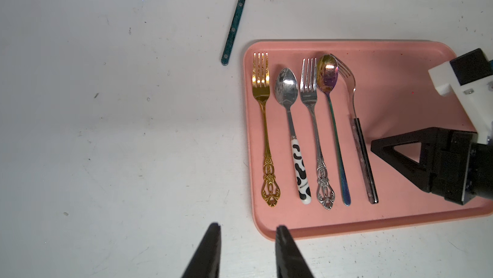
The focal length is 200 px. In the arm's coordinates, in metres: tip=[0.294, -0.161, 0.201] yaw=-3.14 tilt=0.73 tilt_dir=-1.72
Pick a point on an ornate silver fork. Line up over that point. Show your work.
Ornate silver fork: at (325, 193)
Where the gripper would land: (232, 194)
Offset right in the image ≈ 0.131 m
Offset up in the image ≈ -0.001 m
Image right, in the arm's axes = (cos(yaw), sin(yaw)) = (cos(-3.14), sin(-3.14)) = (-1.000, -0.002)
Image up, in the arm's axes = (-sin(yaw), cos(yaw)) = (0.002, -1.000)
Move = offset right × image right + offset up × image up = 0.131 × (-1.000, -0.002) + (-0.001) × (0.002, -1.000) = (-0.131, 0.001) m
Target = tip + move = (0.294, -0.161) + (-0.131, 0.001) = (0.163, -0.160) m
Length of the move = √((-0.131)² + 0.001²) = 0.131 m
Already lined up (within 0.02 m)? 0.131 ≥ 0.02, so no
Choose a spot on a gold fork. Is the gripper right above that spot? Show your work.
Gold fork: at (260, 73)
Where the gripper would land: (232, 194)
Offset right in the image ≈ 0.039 m
Offset up in the image ≈ 0.163 m
Image right, in the arm's axes = (cos(yaw), sin(yaw)) = (cos(-3.14), sin(-3.14)) = (-1.000, -0.002)
Image up, in the arm's axes = (-sin(yaw), cos(yaw)) = (0.002, -1.000)
Move = offset right × image right + offset up × image up = 0.039 × (-1.000, -0.002) + 0.163 × (0.002, -1.000) = (-0.039, -0.163) m
Target = tip + move = (0.294, -0.161) + (-0.039, -0.163) = (0.255, -0.324) m
Length of the move = √((-0.039)² + (-0.163)²) = 0.168 m
Lined up (within 0.02 m)? 0.168 ≥ 0.02, so no
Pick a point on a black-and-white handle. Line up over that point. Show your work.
Black-and-white handle: at (297, 155)
Where the gripper would land: (232, 194)
Offset right in the image ≈ 0.089 m
Offset up in the image ≈ 0.048 m
Image right, in the arm's axes = (cos(yaw), sin(yaw)) = (cos(-3.14), sin(-3.14)) = (-1.000, -0.002)
Image up, in the arm's axes = (-sin(yaw), cos(yaw)) = (0.002, -1.000)
Move = offset right × image right + offset up × image up = 0.089 × (-1.000, -0.002) + 0.048 × (0.002, -1.000) = (-0.089, -0.048) m
Target = tip + move = (0.294, -0.161) + (-0.089, -0.048) = (0.205, -0.209) m
Length of the move = √((-0.089)² + (-0.048)²) = 0.101 m
Already lined up (within 0.02 m)? 0.101 ≥ 0.02, so no
